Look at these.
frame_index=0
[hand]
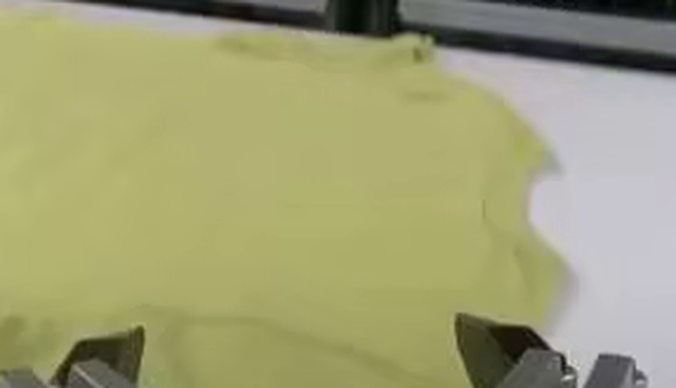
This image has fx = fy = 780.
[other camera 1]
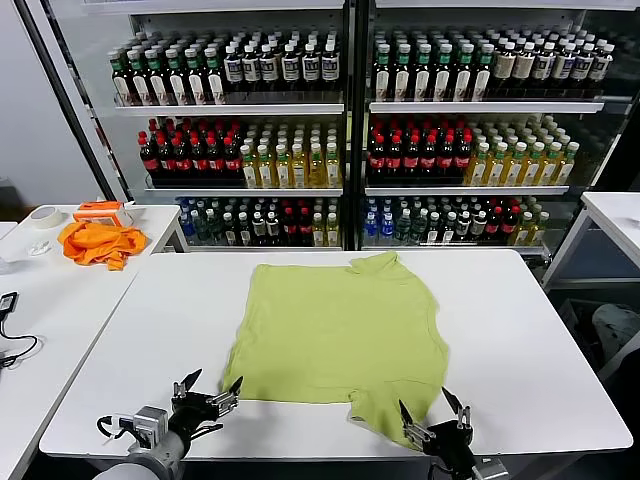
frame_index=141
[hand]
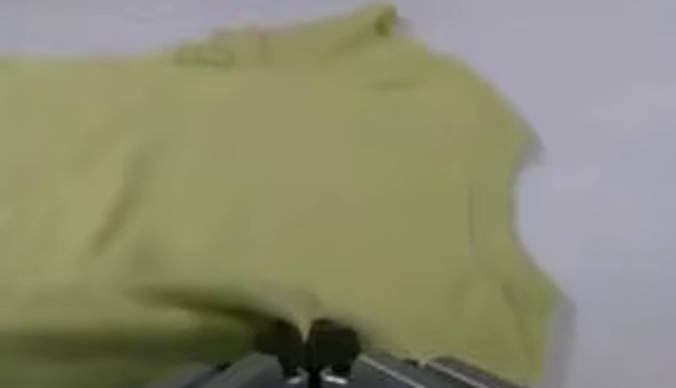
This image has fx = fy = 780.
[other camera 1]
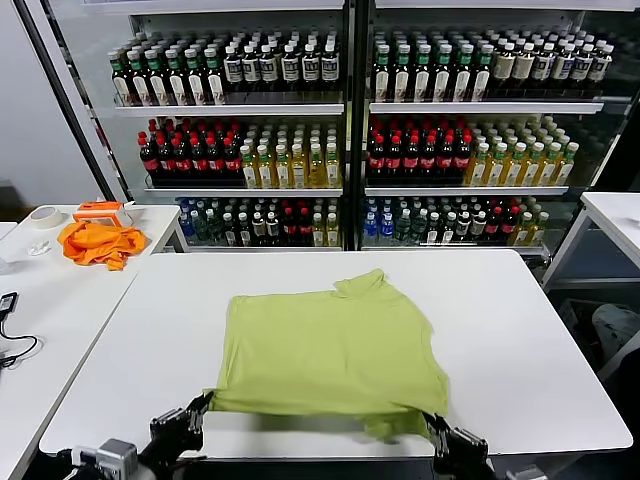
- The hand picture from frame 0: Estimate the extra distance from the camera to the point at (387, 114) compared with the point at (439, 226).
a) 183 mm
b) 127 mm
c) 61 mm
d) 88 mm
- b)
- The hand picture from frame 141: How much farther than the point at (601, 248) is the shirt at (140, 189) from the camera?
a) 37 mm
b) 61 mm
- b)
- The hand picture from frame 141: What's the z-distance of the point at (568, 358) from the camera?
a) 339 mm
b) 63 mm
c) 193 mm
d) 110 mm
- a)
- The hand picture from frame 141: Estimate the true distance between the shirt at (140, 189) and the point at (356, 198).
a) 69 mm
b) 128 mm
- b)
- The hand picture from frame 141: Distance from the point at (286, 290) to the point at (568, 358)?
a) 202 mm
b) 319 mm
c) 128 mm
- c)
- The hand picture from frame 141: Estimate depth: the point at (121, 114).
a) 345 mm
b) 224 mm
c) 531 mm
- c)
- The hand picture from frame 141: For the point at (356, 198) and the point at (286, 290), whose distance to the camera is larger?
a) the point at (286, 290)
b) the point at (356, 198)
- b)
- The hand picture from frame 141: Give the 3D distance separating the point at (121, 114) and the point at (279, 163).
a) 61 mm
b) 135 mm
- b)
